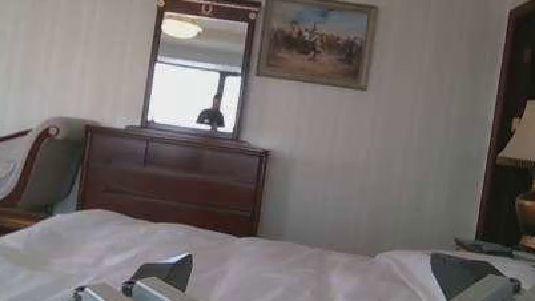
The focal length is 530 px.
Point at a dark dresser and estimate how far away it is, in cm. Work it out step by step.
Position in the image: (156, 176)
Edge pixels: (83, 166), (262, 192)
Span in the image = √((262 − 83)² + (192 − 166)²) = 181 px
True span ≈ 108.8 cm
Distance from the camera = focal length × true span / span in the image = 530 × 108.8 / 181 = 318.6 cm
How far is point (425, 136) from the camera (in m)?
3.608
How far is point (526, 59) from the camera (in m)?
3.419
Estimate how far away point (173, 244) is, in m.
1.429
